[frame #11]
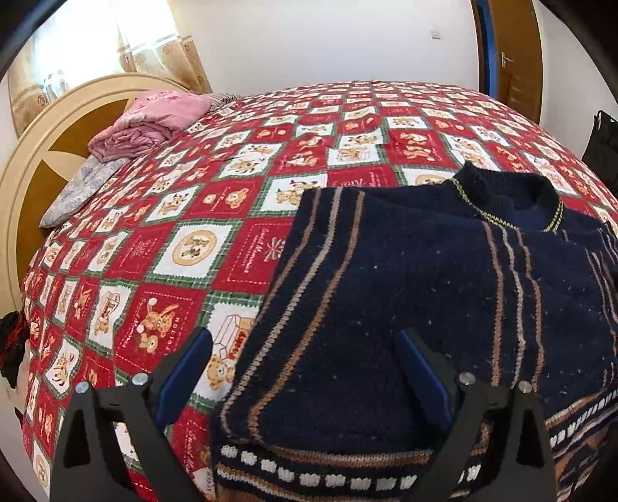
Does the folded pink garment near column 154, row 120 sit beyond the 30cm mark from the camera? Yes.
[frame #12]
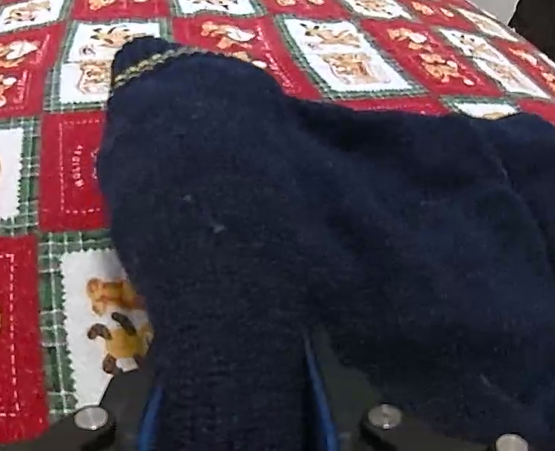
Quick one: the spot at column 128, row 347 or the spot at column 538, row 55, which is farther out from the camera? The spot at column 538, row 55.
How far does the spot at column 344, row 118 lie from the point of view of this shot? 22.4cm.
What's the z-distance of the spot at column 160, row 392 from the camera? 9.0cm.
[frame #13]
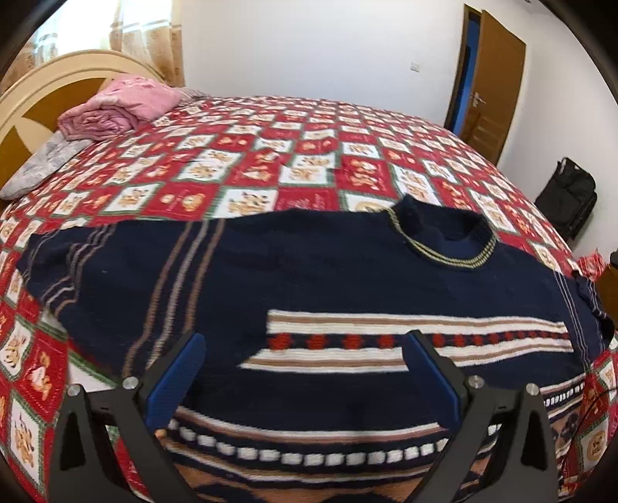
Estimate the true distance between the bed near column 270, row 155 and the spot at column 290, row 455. 42.8cm.
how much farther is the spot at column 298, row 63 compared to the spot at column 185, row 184 106.4cm.
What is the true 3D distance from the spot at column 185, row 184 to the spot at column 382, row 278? 29.5cm.
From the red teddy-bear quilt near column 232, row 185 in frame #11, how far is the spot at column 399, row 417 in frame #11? 30.8cm.
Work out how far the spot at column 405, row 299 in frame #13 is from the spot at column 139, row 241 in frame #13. 26.1cm.
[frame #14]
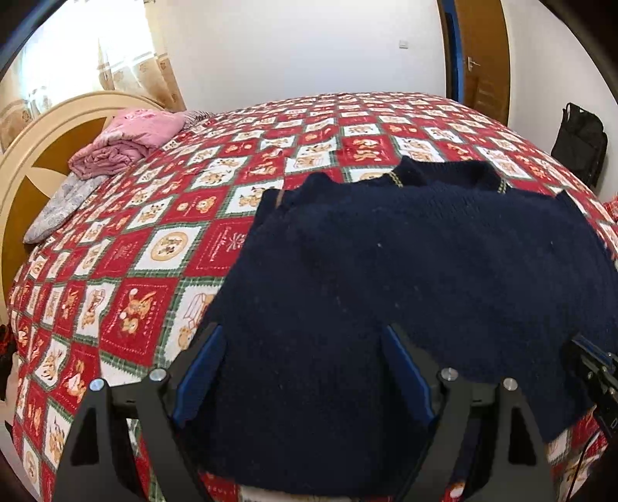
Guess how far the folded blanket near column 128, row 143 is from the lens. 67.3cm.
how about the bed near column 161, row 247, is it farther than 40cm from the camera No.
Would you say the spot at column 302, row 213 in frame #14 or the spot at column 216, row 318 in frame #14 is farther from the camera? The spot at column 302, row 213 in frame #14.
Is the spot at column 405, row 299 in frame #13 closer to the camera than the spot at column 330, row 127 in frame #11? Yes.
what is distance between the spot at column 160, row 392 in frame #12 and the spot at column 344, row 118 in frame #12 17.5cm.
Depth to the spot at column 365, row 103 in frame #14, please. 68.5cm.
